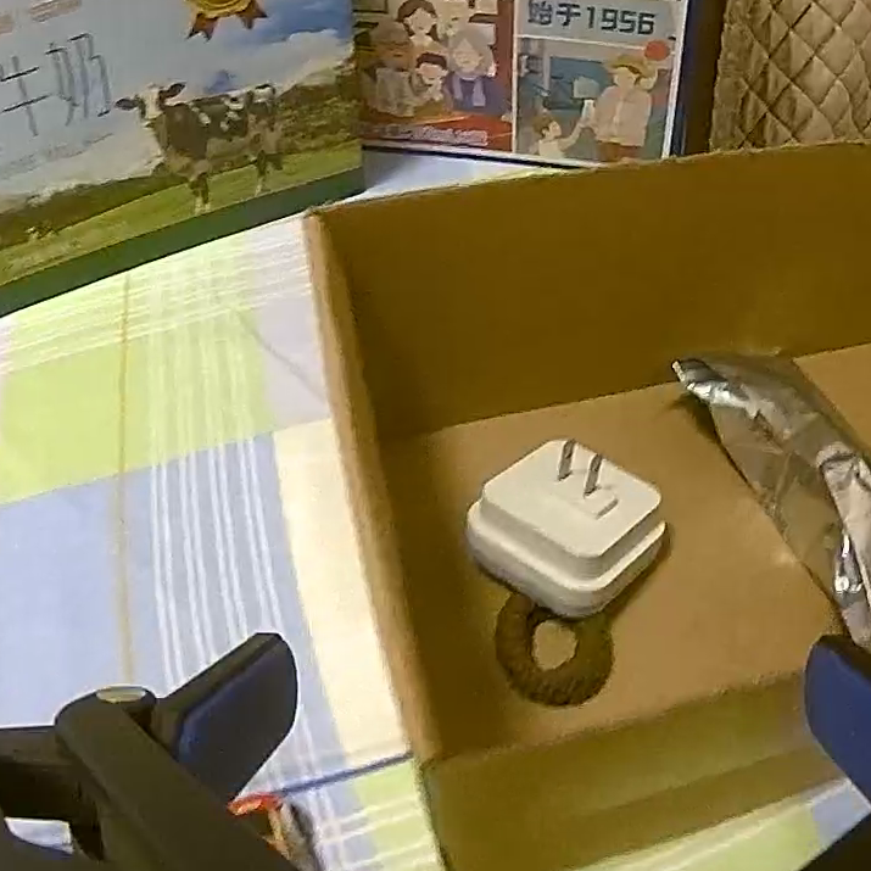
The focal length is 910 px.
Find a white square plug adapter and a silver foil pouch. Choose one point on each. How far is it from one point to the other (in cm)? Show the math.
White square plug adapter: at (568, 528), depth ~ 33.0 cm
Silver foil pouch: at (819, 484), depth ~ 33.6 cm
Offset across the image ~ 9.7 cm
Depth offset = 33.6 - 33.0 = 0.6 cm
Distance = sqrt(offset across the image**2 + depth offset**2) = sqrt(9.7**2 + 0.6**2) = 9.7 cm
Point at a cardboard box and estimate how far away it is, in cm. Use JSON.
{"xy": [115, 83], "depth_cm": 40.6}
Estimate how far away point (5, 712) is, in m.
0.301
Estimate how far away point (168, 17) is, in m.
0.399
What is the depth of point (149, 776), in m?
0.077
